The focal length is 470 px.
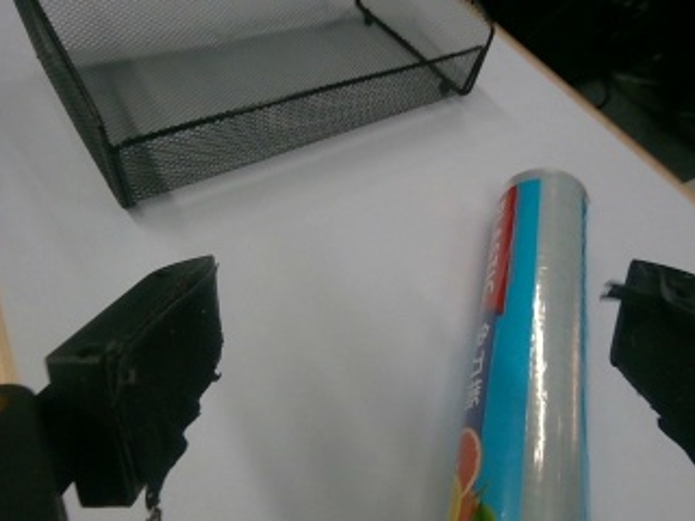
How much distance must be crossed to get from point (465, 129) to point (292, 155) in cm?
15.7

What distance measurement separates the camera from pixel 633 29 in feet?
4.661

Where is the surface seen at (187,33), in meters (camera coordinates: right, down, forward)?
(-0.139, -0.199, 0.417)

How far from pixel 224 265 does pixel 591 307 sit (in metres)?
0.248

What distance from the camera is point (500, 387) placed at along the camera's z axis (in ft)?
0.726

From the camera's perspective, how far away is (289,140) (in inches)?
13.56

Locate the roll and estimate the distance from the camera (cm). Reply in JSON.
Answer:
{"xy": [533, 350], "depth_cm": 22.9}

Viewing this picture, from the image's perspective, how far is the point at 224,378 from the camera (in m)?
0.255

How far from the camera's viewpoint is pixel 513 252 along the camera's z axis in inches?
10.74

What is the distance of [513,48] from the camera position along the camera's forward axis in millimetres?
495

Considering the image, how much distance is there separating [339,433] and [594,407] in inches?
6.14

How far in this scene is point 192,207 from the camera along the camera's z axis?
31.5cm

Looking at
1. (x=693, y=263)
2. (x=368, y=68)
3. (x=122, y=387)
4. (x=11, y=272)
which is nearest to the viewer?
(x=122, y=387)

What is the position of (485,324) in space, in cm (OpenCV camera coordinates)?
(7.5, 3.5, 25.5)

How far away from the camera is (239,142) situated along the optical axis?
1.030 feet

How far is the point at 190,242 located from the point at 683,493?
32.4 centimetres

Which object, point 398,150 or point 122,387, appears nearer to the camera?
point 122,387
